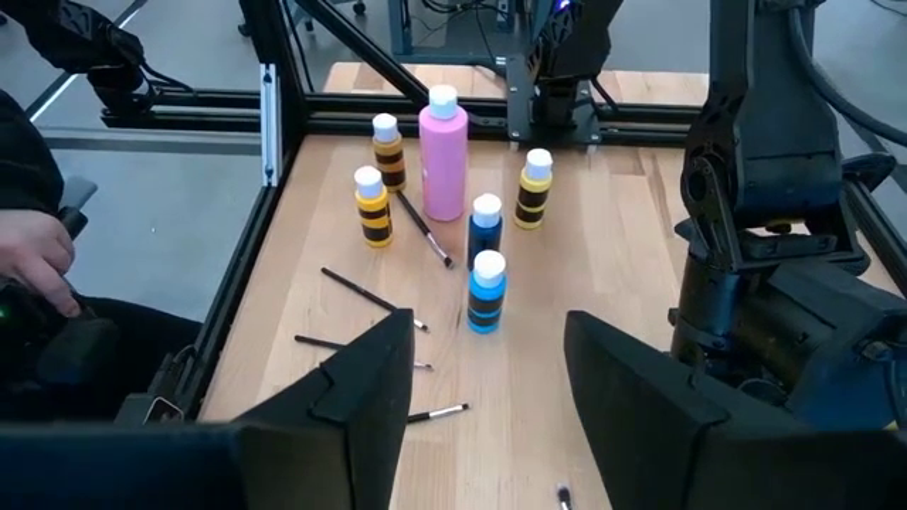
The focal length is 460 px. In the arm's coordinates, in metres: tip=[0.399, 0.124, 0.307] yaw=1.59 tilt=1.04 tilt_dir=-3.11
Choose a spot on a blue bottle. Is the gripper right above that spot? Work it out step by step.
Blue bottle: pixel (486, 276)
Going straight down, the gripper lands: below the image
Error right in the image ≈ 0.014 m
Error up in the image ≈ 0.180 m
Image right, in the arm's axes = (cos(yaw), sin(yaw)) = (cos(1.59), sin(1.59)) = (-0.019, 1.000)
Image up, in the arm's axes = (-sin(yaw), cos(yaw)) = (-1.000, -0.019)
Move = error right × image right + error up × image up = 0.014 × (-0.019, 1.000) + 0.180 × (-1.000, -0.019) = (-0.180, 0.011) m
New position = tip + move = (0.399, 0.124) + (-0.180, 0.011) = (0.219, 0.135) m
Length of the move = √((-0.180)² + 0.011²) = 0.180 m
Lined up (within 0.02 m)? 0.180 ≥ 0.02, so no
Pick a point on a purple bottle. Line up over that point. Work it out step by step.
Purple bottle: pixel (442, 115)
Going straight down, the gripper lands: below the image
Error right in the image ≈ -0.024 m
Error up in the image ≈ 0.335 m
Image right, in the arm's axes = (cos(yaw), sin(yaw)) = (cos(1.59), sin(1.59)) = (-0.019, 1.000)
Image up, in the arm's axes = (-sin(yaw), cos(yaw)) = (-1.000, -0.019)
Move = error right × image right + error up × image up = -0.024 × (-0.019, 1.000) + 0.335 × (-1.000, -0.019) = (-0.335, -0.030) m
New position = tip + move = (0.399, 0.124) + (-0.335, -0.030) = (0.064, 0.094) m
Length of the move = √((-0.335)² + (-0.030)²) = 0.336 m
Lined up already (within 0.02 m)? 0.336 ≥ 0.02, so no
